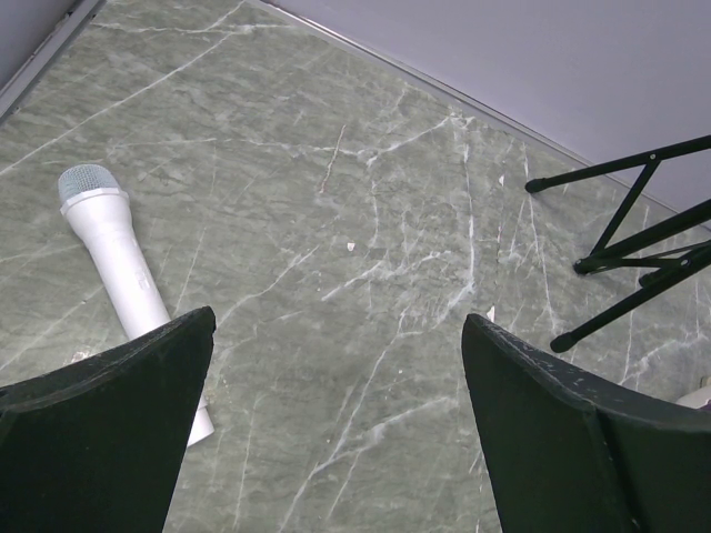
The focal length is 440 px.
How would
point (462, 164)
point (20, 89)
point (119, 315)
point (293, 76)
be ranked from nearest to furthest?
point (119, 315) → point (20, 89) → point (293, 76) → point (462, 164)

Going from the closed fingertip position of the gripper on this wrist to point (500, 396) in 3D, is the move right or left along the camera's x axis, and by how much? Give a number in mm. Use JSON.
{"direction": "right", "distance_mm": 43}

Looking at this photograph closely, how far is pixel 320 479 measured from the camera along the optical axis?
0.357 m

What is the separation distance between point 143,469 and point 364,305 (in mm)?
337

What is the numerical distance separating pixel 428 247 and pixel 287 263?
16.5 cm

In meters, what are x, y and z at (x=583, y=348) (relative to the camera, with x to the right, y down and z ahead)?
(0.276, 0.095, 0.518)

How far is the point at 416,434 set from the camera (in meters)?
0.402

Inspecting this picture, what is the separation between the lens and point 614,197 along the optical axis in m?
0.657

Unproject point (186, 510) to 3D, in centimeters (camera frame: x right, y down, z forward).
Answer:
(-12.3, 17.7, 31.6)

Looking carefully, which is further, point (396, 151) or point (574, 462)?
point (396, 151)

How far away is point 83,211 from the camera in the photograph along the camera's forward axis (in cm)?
32.7

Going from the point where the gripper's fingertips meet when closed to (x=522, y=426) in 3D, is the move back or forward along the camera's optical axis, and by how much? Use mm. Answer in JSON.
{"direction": "back", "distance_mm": 54}

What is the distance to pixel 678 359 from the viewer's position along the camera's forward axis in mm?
573

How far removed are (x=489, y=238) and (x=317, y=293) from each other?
0.236m

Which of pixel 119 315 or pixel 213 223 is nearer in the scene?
pixel 119 315

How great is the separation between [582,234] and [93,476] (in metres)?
0.635

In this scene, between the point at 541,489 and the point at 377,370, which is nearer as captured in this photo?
the point at 541,489

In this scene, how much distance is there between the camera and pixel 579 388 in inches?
3.29

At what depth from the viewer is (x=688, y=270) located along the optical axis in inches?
15.58

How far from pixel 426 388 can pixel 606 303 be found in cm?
30.2

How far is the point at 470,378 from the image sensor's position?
13.7 cm

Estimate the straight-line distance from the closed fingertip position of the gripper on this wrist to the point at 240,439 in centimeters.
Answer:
24.6

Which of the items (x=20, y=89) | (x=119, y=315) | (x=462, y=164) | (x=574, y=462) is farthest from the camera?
(x=462, y=164)

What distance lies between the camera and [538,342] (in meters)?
0.495

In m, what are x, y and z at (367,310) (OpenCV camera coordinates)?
(0.013, 0.041, 0.432)

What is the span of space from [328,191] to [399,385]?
0.214 metres

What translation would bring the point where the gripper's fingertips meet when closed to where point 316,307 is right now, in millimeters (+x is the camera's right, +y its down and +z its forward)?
(-30, 18, 264)
